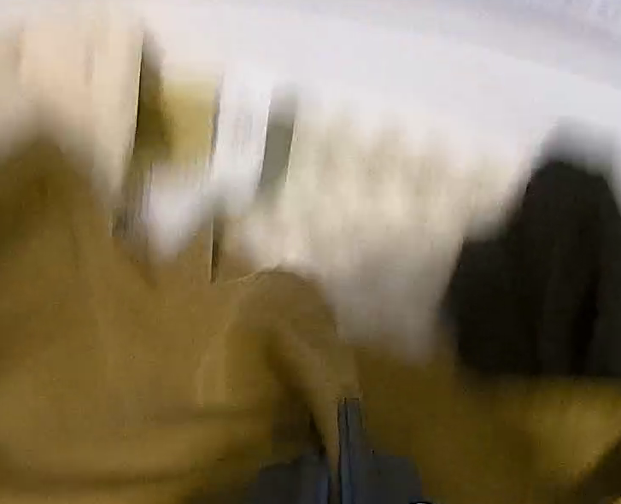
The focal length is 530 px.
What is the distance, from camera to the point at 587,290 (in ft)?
0.747

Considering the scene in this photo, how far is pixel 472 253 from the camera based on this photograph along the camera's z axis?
306mm

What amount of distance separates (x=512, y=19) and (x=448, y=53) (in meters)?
0.047

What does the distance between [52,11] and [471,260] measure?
485 mm

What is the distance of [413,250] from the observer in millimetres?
323

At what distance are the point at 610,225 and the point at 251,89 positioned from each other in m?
0.281

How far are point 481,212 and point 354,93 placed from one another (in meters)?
0.118

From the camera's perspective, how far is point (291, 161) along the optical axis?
38.4 centimetres

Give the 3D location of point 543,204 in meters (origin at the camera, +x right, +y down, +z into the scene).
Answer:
(0.129, -0.028, 0.275)

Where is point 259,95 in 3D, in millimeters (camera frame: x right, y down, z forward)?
(-40, -122, 401)

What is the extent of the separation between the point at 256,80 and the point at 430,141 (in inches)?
5.69

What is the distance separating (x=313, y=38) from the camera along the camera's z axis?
34.3 cm

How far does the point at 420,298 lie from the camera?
30.7 cm

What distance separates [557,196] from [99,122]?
323 millimetres

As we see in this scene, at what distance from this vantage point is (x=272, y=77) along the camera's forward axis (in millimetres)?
385

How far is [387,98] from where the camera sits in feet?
1.118

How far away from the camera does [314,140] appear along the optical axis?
0.384 m

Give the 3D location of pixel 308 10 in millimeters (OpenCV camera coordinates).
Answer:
(-2, -162, 332)
